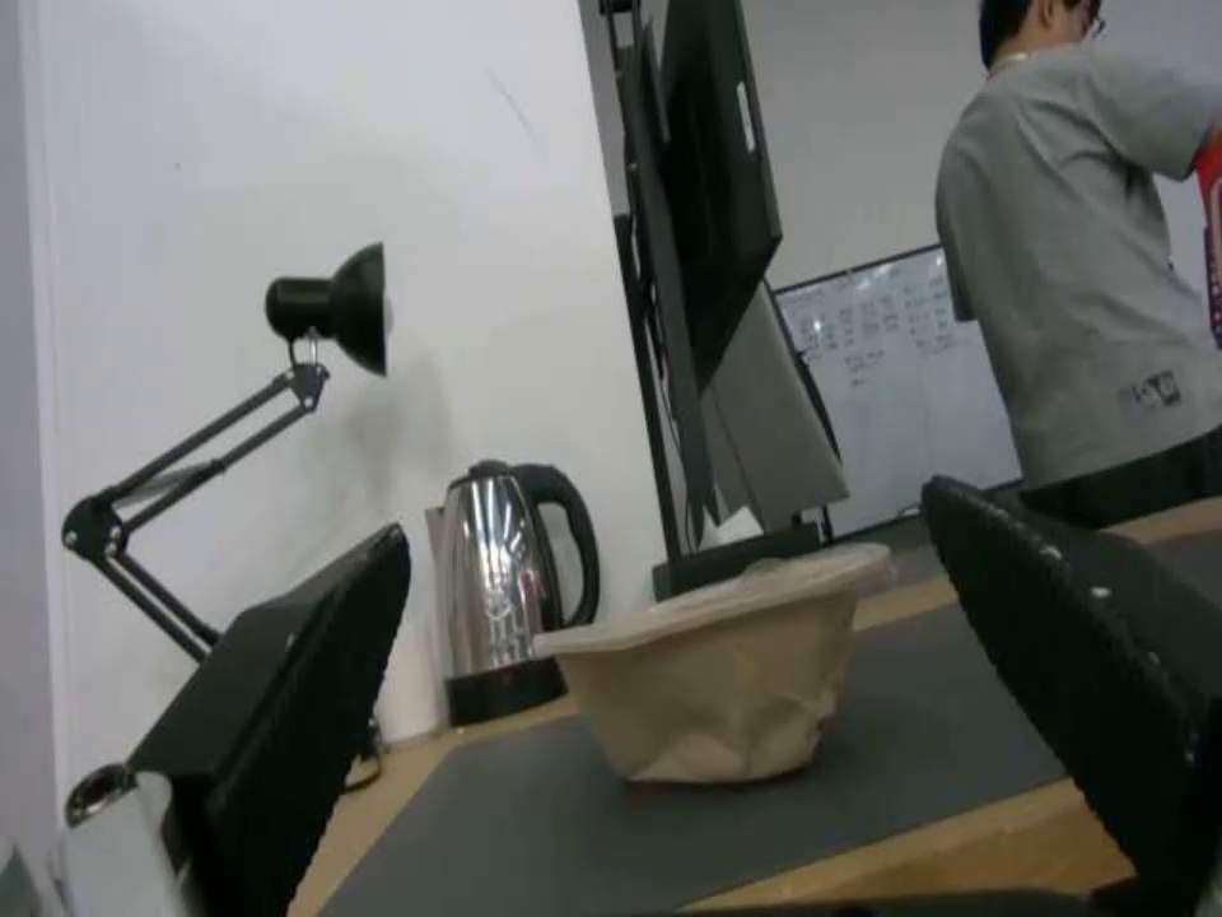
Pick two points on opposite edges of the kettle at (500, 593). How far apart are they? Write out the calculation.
Actual size ≈ 20.0 cm
Edge pixels: (438, 593), (598, 593)
Size in the image = 598 - 438 = 160 px
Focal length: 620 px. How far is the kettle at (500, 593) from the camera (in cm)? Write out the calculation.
Depth = focal length × actual size / size in the image = 620 × 20.0 / 160 = 77.5 cm
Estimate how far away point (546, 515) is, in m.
0.855
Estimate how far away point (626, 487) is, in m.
0.892
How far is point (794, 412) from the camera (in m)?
1.843
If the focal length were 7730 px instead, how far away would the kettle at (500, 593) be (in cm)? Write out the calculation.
Depth = focal length × actual size / size in the image = 7730 × 20.0 / 160 = 966.2 cm
